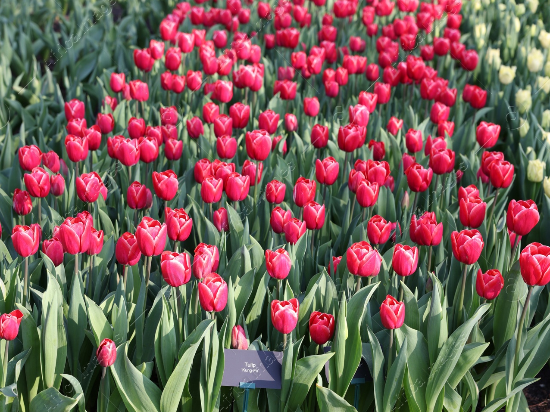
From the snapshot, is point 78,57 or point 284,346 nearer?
point 284,346

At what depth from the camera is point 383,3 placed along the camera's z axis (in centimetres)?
485

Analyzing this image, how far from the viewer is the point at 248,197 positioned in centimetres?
250

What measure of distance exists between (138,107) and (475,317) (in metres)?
2.50

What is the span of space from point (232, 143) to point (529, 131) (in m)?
1.67

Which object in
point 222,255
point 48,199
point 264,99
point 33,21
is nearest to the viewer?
point 222,255

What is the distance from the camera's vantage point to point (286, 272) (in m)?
1.79

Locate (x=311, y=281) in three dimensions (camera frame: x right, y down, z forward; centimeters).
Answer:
(11, 23, 195)

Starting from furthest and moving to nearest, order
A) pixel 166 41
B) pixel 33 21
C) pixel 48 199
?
pixel 33 21, pixel 166 41, pixel 48 199

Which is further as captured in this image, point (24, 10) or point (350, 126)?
point (24, 10)

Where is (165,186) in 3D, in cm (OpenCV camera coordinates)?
(-38, -7, 217)

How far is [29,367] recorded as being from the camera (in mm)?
1783

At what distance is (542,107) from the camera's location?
3.56 meters

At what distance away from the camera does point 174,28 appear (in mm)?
4132

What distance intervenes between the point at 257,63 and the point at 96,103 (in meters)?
1.15

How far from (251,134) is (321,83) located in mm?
1828

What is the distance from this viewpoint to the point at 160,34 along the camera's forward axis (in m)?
4.57

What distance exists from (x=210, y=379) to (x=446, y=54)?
3186 mm

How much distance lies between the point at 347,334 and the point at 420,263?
0.58m

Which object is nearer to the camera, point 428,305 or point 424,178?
point 428,305

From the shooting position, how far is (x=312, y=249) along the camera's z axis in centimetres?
226

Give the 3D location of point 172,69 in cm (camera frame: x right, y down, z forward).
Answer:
(-57, -76, 350)

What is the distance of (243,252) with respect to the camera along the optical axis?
1994 millimetres
